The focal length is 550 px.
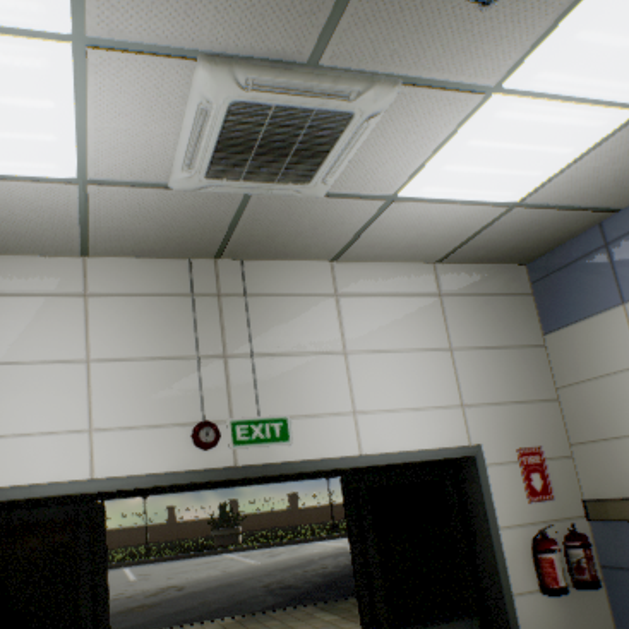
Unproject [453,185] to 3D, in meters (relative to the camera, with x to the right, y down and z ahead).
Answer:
(0.88, -0.82, 3.87)

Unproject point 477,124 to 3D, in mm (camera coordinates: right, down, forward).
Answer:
(857, -1020, 3267)

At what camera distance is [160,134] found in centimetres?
283

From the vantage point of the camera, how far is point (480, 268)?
534 centimetres

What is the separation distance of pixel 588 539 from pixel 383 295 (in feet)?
8.70

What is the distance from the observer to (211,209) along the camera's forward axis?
11.8 feet

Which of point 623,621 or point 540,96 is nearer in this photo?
point 540,96

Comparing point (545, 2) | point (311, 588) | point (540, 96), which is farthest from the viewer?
point (311, 588)

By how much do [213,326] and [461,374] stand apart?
7.14 ft

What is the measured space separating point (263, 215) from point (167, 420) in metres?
1.58

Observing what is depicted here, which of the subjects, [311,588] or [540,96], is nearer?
[540,96]

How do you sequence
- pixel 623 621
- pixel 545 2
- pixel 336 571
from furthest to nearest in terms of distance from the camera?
1. pixel 336 571
2. pixel 623 621
3. pixel 545 2

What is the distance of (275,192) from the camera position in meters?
3.46

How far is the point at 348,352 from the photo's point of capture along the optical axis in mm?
4512

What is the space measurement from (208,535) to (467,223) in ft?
106

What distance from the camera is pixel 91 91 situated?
247 centimetres

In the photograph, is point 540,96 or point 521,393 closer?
point 540,96

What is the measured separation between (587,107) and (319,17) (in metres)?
1.71

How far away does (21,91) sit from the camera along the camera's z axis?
239 centimetres

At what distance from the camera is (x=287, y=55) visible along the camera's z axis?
2.52 m

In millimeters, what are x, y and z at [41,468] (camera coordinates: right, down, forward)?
(-1804, 1019, 3331)

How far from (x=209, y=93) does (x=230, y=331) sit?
199 centimetres

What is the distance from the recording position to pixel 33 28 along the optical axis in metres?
2.12
